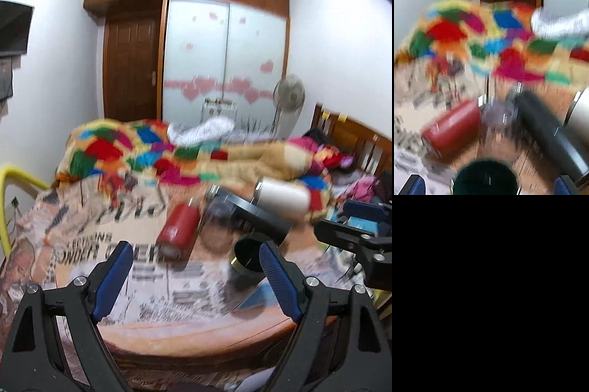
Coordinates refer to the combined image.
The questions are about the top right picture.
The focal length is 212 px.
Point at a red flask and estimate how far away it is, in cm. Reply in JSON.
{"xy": [451, 132], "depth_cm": 32.7}
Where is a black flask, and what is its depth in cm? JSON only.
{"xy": [550, 138], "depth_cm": 28.8}
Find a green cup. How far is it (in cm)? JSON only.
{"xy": [484, 190], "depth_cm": 26.3}
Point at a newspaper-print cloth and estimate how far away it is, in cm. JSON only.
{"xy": [411, 146], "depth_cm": 38.2}
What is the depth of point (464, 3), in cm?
95.4
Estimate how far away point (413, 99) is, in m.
0.493
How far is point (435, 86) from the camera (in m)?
0.618
